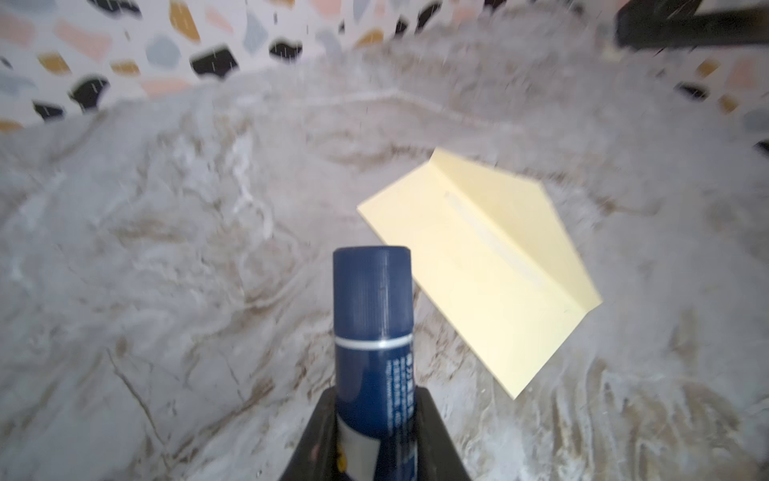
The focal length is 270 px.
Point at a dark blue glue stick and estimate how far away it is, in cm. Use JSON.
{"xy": [359, 463], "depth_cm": 6.4}
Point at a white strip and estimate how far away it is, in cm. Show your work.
Position in the image: (345, 343)
Opposite edges: (336, 343), (412, 341)
Size in pixels = sqrt((412 - 336)^2 + (343 - 341)^2) = 76 px
Real size: about 2.1 cm
Distance from the camera = focal length * real size / size in pixels = 270 * 2.1 / 76 = 7.5 cm
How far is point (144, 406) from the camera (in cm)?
20.5
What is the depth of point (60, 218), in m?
0.266
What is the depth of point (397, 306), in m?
0.074
